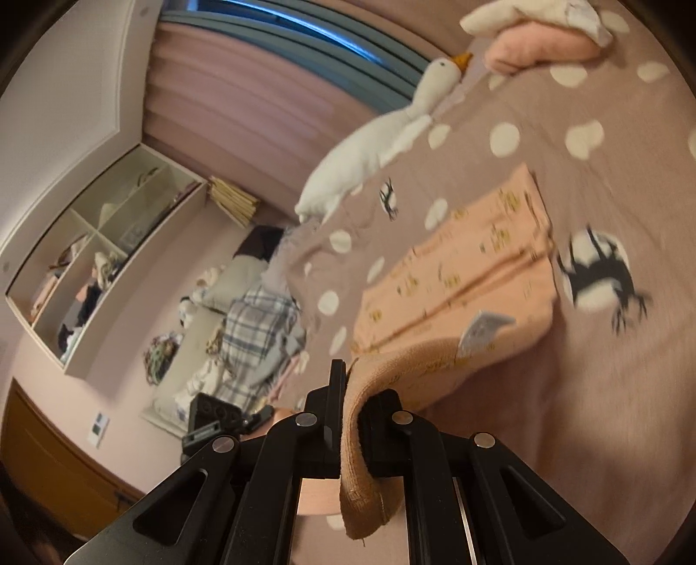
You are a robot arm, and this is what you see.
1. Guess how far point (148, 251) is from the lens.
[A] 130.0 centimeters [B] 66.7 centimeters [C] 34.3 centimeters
A
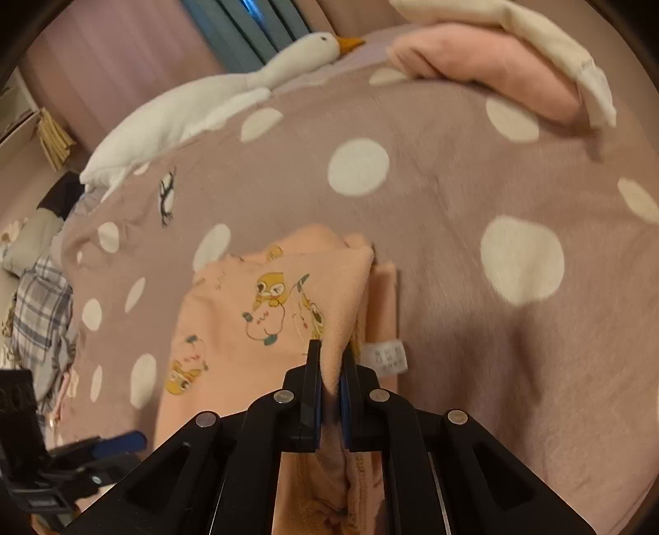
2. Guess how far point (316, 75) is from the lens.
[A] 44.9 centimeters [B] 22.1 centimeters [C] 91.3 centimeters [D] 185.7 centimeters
A
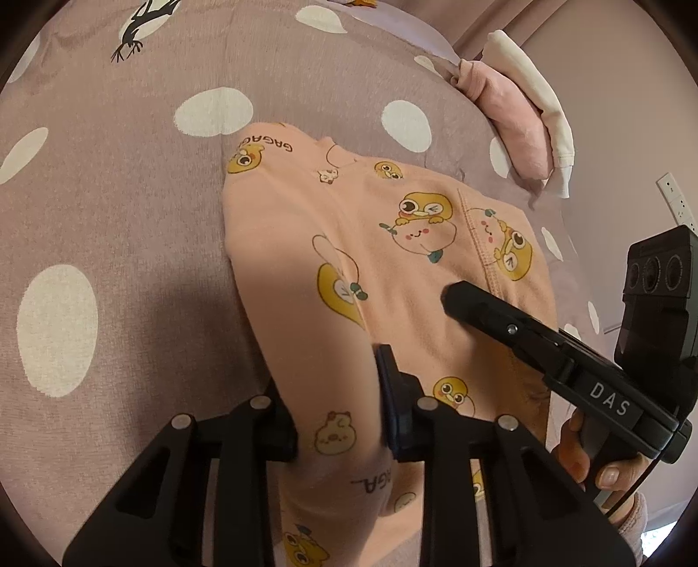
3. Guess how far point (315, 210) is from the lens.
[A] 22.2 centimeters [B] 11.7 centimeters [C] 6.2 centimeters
B
